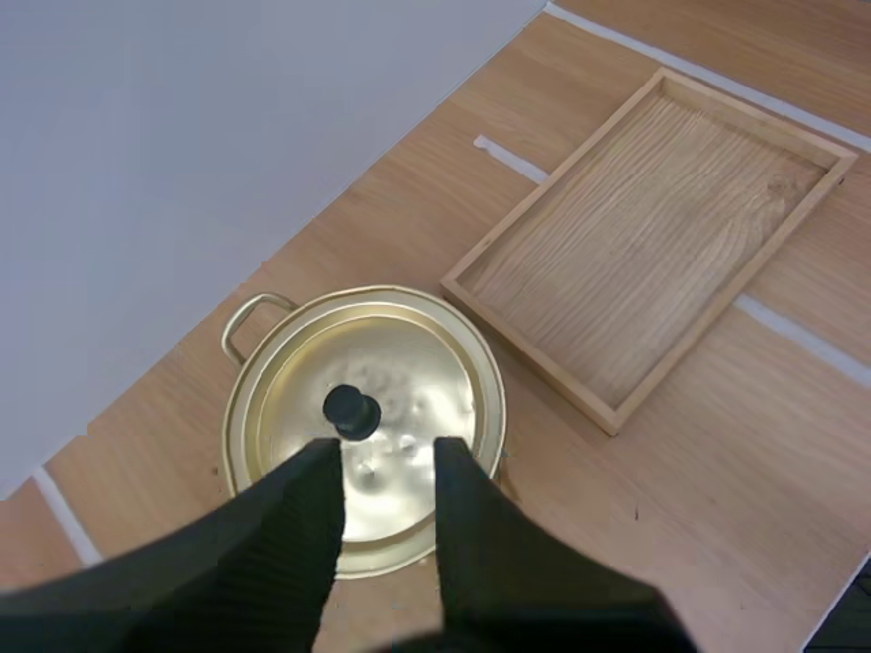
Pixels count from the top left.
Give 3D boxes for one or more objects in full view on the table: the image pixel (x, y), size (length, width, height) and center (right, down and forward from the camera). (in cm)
- wooden tray: [614, 267], [26.1, 15.8, 2.3], [14.8, -6.8, 38.2] cm

